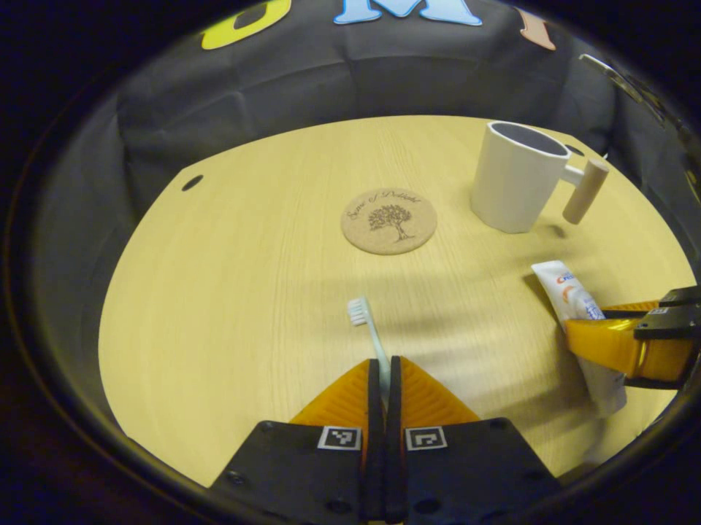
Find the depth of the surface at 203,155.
604 mm

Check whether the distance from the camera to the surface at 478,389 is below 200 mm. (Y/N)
Y

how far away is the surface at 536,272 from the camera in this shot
148 mm

